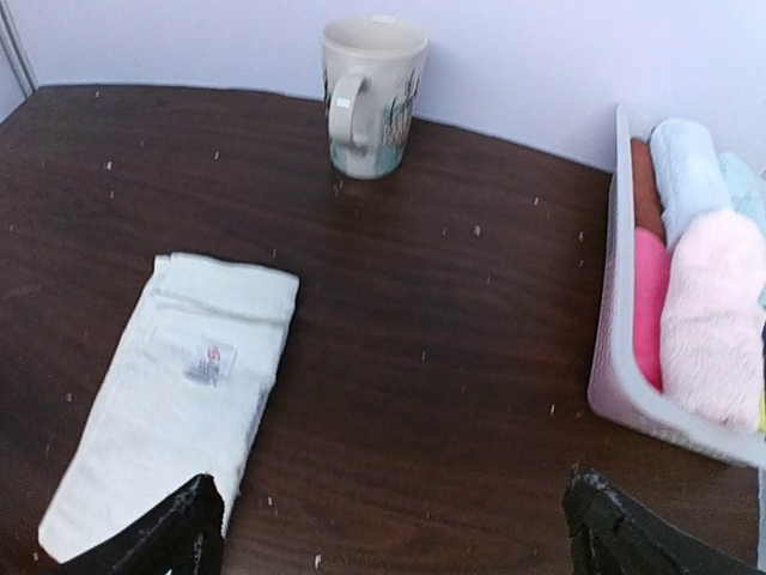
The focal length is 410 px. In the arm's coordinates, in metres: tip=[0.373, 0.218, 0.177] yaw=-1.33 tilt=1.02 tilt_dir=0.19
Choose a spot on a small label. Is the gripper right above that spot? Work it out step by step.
Small label: at (213, 358)
Where the gripper would land: (373, 520)
Error right in the image ~ -0.112 m
Error up in the image ~ 0.098 m
Image right, in the arm's axes = (cos(yaw), sin(yaw)) = (cos(-1.33), sin(-1.33)) = (0.238, -0.971)
Image up, in the arm's axes = (-sin(yaw), cos(yaw)) = (0.971, 0.238)
Move = error right * image right + error up * image up = -0.112 * (0.238, -0.971) + 0.098 * (0.971, 0.238) = (0.069, 0.132) m
Target = tip + move = (0.373, 0.218) + (0.069, 0.132) = (0.442, 0.350) m
Length of the move = sqrt(0.069**2 + 0.132**2) = 0.149 m
Lined up (within 0.02 m)? 0.149 >= 0.02, so no
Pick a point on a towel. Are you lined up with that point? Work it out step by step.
Towel: at (176, 412)
Where the gripper would land: (373, 520)
Error right in the image ~ -0.133 m
Error up in the image ~ 0.057 m
Image right, in the arm's axes = (cos(yaw), sin(yaw)) = (cos(-1.33), sin(-1.33)) = (0.238, -0.971)
Image up, in the arm's axes = (-sin(yaw), cos(yaw)) = (0.971, 0.238)
Move = error right * image right + error up * image up = -0.133 * (0.238, -0.971) + 0.057 * (0.971, 0.238) = (0.024, 0.143) m
Target = tip + move = (0.373, 0.218) + (0.024, 0.143) = (0.397, 0.361) m
Length of the move = sqrt(0.024**2 + 0.143**2) = 0.145 m
Lined up (within 0.02 m)? 0.145 >= 0.02, so no
